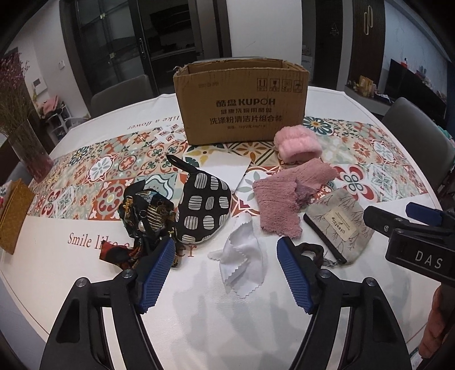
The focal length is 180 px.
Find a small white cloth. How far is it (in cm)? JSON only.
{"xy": [242, 262], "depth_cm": 17.7}
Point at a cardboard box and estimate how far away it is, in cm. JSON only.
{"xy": [242, 105], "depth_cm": 27.4}
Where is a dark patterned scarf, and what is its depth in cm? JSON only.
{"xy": [148, 216], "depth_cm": 18.6}
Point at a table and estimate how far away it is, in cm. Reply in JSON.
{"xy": [199, 313], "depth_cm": 16.4}
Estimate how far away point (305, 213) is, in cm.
22.2
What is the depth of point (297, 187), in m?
0.231
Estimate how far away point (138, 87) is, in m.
0.618
